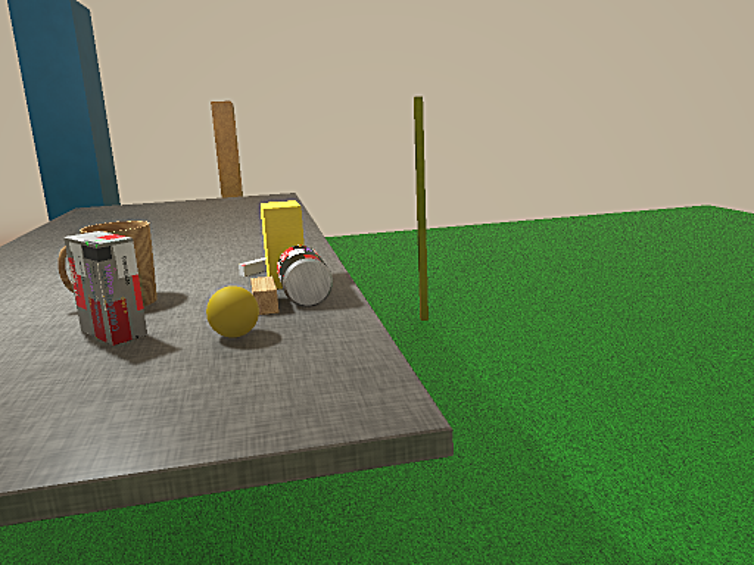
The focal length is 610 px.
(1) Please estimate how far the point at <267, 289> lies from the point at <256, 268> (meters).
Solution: 0.25
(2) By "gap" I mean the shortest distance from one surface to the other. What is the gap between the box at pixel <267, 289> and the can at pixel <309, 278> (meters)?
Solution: 0.01
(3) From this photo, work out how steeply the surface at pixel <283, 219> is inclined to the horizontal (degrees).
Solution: 90
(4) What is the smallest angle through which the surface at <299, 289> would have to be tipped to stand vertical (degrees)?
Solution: 0
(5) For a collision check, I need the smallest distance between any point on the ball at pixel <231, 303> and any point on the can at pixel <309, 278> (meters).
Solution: 0.08
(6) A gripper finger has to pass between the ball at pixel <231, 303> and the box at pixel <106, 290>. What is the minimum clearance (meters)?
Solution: 0.09
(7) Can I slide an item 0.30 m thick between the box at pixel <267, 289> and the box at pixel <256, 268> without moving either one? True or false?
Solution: false
